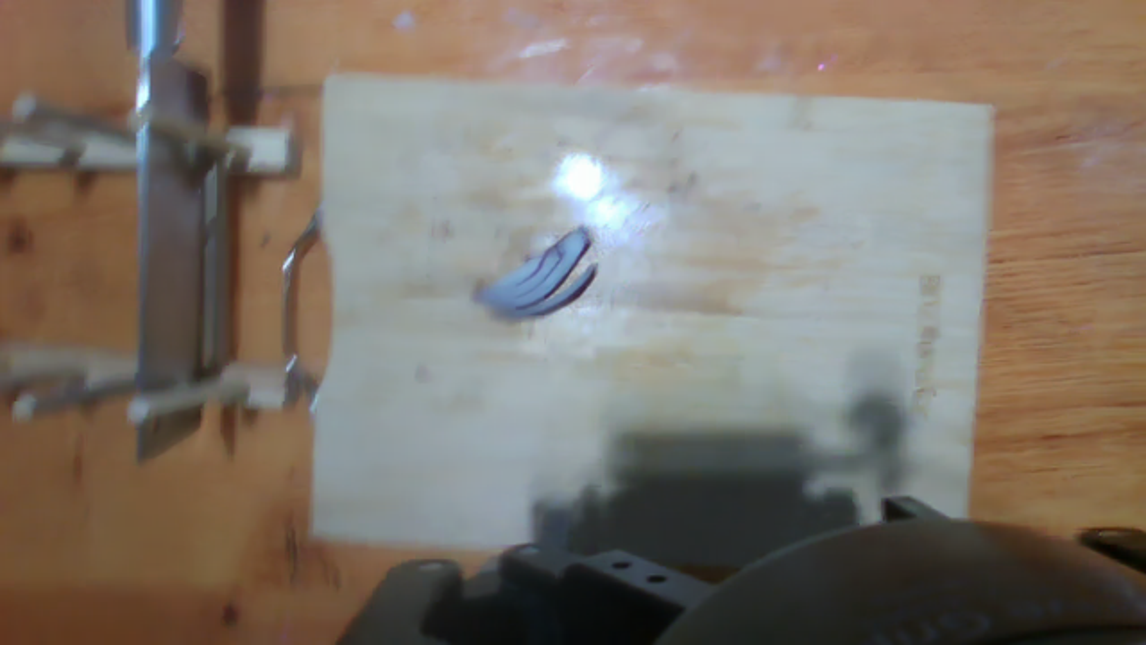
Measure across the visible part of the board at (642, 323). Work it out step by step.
Physical span ≈ 32.6 cm
Edge pixels: (334, 309), (978, 339)
Apparent span = √((978 − 334)² + (339 − 309)²) = 645 px
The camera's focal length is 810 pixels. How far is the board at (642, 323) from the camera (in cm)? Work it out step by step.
Depth = focal length × physical span ÷ apparent span = 810 × 32.6 ÷ 645 = 40.9 cm
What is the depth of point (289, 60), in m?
0.425
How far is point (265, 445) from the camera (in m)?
0.432
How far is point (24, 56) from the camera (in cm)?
42.7
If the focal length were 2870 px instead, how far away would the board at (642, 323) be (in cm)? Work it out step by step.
Depth = focal length × physical span ÷ apparent span = 2870 × 32.6 ÷ 645 = 145.1 cm
